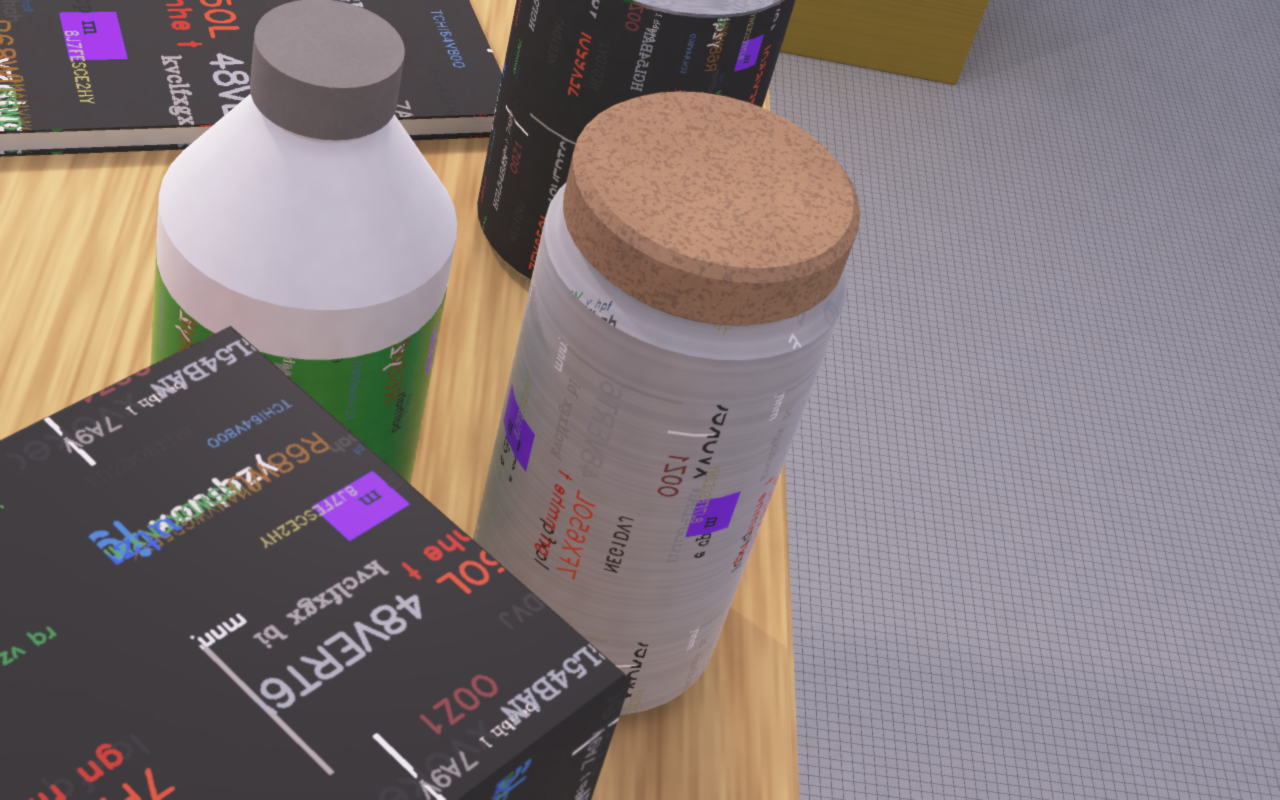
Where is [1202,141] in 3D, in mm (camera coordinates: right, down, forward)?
(701, -322, 2447)

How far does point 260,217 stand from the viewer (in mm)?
399

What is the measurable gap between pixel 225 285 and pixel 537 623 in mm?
190

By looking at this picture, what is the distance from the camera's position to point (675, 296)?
375mm

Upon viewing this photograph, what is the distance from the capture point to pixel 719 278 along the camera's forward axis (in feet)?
1.216

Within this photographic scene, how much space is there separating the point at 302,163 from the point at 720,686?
0.171 meters

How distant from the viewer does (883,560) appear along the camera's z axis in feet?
5.980

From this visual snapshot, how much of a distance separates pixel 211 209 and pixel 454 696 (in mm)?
205

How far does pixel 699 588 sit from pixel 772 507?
0.318 feet

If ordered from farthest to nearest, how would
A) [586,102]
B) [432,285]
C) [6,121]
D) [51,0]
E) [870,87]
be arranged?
1. [870,87]
2. [51,0]
3. [6,121]
4. [586,102]
5. [432,285]

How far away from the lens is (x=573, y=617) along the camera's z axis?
0.439m

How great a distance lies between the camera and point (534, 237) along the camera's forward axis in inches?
21.98

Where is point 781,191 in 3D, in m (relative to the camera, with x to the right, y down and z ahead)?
(0.028, -0.041, 0.391)

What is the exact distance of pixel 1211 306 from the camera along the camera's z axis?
2208 mm

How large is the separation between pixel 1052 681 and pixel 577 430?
4.694 ft

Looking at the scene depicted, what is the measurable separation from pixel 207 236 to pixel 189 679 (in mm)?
200

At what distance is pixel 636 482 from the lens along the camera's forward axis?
0.406 m

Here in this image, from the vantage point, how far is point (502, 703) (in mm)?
224

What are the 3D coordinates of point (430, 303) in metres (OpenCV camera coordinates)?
(-0.045, -0.021, 0.424)

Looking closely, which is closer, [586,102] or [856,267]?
[586,102]

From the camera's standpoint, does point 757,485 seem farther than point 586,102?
No

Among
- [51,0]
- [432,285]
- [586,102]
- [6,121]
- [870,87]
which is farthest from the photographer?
[870,87]

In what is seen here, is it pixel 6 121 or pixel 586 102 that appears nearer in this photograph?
pixel 586 102
